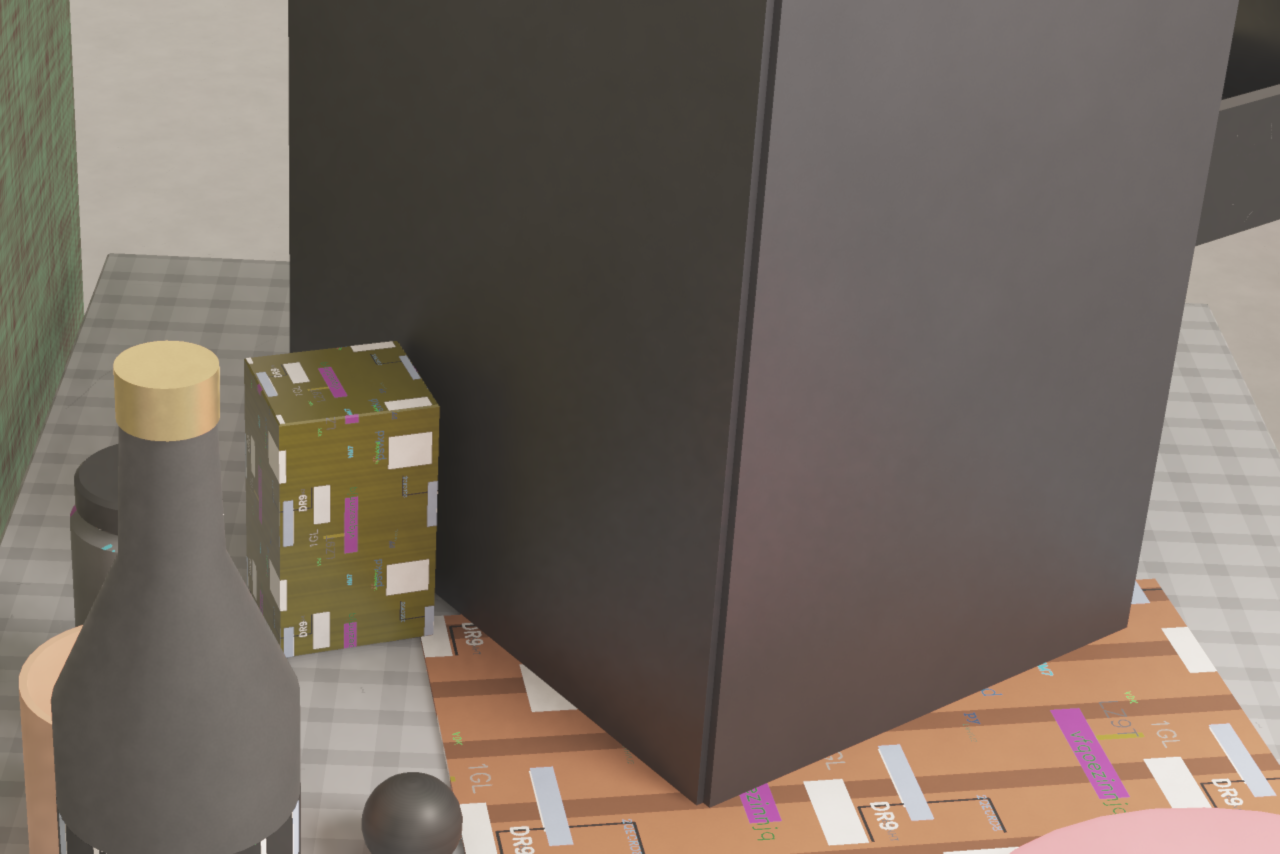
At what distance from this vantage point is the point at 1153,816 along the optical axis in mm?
1055

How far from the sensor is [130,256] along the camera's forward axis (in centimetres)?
150.8

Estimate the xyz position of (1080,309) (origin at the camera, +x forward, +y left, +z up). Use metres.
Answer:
(1.092, -0.184, 0.049)

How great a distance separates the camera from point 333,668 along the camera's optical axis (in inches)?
45.43

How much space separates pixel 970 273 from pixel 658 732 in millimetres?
230

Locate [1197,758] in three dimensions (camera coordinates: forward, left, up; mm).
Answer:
(1129, -241, -143)

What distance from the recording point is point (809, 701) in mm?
1089

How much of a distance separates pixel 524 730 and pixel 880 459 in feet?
0.650

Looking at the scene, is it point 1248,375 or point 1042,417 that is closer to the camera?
point 1042,417

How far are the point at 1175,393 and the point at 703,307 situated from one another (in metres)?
0.525

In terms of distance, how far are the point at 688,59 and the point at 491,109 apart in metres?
0.137

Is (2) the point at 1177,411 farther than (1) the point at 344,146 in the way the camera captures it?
Yes

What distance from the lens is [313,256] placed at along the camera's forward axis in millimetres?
1218

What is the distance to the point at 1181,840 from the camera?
3.441 feet

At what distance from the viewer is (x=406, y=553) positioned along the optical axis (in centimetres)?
115.0

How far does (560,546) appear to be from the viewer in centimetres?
111.1

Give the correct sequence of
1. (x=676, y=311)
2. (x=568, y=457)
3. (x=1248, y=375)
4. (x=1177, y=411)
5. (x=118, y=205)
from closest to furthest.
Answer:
(x=676, y=311)
(x=568, y=457)
(x=1177, y=411)
(x=1248, y=375)
(x=118, y=205)
